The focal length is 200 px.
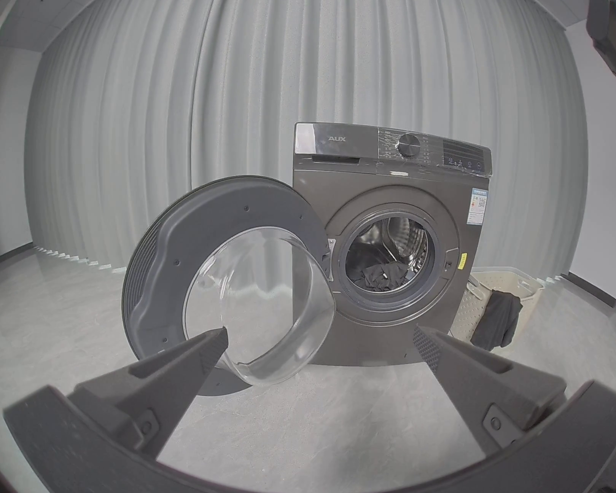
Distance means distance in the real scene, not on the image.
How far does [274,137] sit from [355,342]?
39.62 inches

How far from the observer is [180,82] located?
2.565 ft

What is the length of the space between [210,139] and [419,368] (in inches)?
58.32

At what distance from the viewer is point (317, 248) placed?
468 millimetres

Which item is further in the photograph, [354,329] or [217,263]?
[354,329]

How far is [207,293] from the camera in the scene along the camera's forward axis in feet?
0.908

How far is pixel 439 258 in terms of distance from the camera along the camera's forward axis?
539 mm

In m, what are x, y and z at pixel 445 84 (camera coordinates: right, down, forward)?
(0.775, -0.903, 0.741)

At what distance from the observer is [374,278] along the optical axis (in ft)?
2.493

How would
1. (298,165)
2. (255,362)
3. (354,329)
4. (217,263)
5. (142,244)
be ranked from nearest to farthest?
1. (142,244)
2. (217,263)
3. (255,362)
4. (298,165)
5. (354,329)

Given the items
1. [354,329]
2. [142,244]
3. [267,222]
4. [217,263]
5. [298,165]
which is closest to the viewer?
[142,244]

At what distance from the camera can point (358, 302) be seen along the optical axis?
0.608m

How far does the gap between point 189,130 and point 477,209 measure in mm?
1348

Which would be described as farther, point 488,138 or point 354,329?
point 488,138

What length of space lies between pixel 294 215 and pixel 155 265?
0.830ft

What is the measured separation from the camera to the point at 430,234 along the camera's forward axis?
1.684 ft

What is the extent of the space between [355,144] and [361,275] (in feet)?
1.742

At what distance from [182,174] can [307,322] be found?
1.046m

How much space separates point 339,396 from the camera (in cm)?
60.0

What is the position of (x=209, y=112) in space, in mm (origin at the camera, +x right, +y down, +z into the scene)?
(-543, -711, 858)

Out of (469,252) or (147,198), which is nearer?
(469,252)

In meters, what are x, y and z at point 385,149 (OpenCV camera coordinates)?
(0.196, -0.243, 0.441)

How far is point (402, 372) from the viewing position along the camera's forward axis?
67.5cm
